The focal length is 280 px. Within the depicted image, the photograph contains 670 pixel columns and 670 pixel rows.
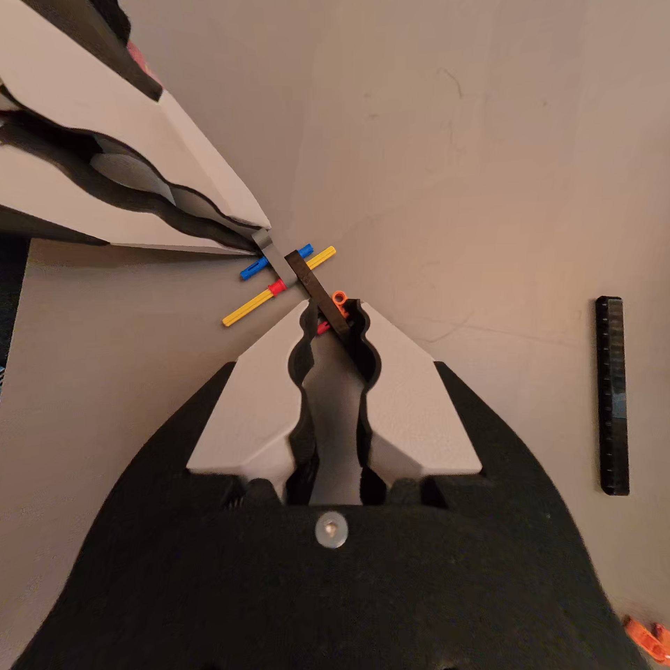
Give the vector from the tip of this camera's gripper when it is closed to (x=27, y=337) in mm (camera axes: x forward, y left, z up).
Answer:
(1, 168, -16)

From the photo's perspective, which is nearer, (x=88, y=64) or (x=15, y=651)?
(x=88, y=64)

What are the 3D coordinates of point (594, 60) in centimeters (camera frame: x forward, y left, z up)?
(16.7, -15.4, 16.3)

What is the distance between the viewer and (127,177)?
16.0 cm

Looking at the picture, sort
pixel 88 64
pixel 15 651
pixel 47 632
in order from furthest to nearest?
1. pixel 15 651
2. pixel 88 64
3. pixel 47 632

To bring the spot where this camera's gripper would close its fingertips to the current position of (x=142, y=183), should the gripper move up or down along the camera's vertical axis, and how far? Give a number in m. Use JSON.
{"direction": "up", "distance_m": 0.072}

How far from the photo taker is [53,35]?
0.256 feet

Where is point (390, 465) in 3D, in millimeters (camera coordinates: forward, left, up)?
(69, -14, -32)

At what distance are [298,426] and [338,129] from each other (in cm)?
17.1

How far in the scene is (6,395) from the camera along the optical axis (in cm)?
15.1

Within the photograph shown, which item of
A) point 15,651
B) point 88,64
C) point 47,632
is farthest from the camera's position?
point 15,651

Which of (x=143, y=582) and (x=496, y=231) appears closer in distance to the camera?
(x=143, y=582)

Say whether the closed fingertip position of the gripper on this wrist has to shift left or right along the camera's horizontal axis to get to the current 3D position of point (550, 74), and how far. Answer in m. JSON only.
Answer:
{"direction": "right", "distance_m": 0.127}

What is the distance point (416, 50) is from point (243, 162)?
12.4 centimetres

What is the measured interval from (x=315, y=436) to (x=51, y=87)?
0.537ft

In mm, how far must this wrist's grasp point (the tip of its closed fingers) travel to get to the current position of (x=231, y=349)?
62

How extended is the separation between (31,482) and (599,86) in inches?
15.24

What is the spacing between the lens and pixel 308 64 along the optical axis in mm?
167

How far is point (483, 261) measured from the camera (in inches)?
6.24

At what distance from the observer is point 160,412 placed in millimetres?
151

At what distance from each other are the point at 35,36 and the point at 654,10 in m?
0.311

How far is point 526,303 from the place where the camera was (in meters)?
0.157

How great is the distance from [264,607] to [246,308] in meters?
0.127

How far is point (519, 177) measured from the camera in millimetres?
162

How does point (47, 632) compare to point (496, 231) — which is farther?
point (496, 231)

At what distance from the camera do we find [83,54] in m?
0.082

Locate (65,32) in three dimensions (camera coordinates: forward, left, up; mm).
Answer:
(78, 75, 84)
